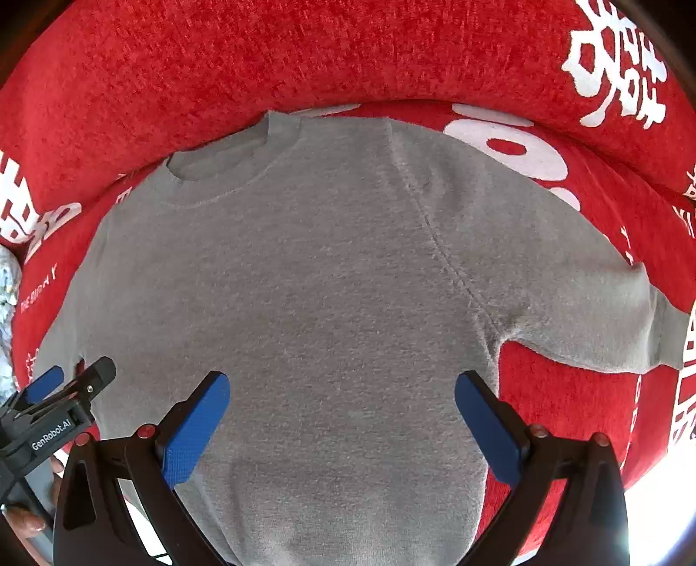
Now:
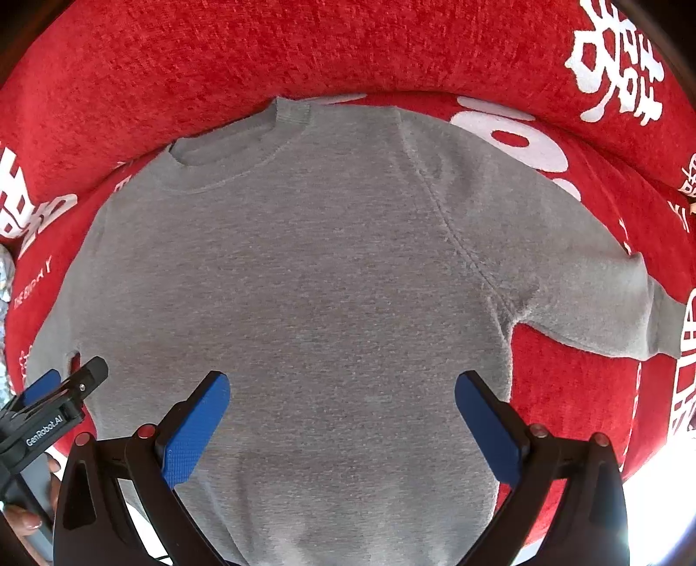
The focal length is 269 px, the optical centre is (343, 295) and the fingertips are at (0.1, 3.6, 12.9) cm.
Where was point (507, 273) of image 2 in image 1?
[496, 290]
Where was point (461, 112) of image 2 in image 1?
[456, 121]
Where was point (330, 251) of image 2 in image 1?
[318, 269]
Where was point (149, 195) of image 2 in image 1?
[149, 209]
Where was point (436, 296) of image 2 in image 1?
[421, 315]
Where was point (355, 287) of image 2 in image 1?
[340, 305]
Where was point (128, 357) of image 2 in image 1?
[130, 366]
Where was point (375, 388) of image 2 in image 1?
[359, 404]
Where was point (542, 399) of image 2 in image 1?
[532, 416]
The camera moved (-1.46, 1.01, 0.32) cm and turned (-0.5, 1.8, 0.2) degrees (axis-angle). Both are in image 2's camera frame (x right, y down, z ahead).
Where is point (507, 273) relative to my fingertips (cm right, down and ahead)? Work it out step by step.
Match in image 1: (496, 290)
Lens distortion: too large to triangulate
Depth by eye ≈ 15.9 cm
Right of the camera ≈ 11.3 cm
Down from the camera ≈ -1.6 cm
Offset = (right, down, depth) − fingertips = (11.3, -1.6, 15.9) − (0.1, 3.6, 12.9) = (11.2, -5.2, 3.0) cm
Between the fingers? no
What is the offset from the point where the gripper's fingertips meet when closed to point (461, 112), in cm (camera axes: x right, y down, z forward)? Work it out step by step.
Match in image 1: (456, 121)
Lens distortion: too large to triangulate
Depth by eye ≈ 19.5 cm
Right of the camera ≈ 11.4 cm
Down from the camera ≈ -17.6 cm
Offset = (right, down, depth) − fingertips = (11.4, -17.6, 19.5) − (0.1, 3.6, 12.9) = (11.3, -21.2, 6.6) cm
Between the fingers? no
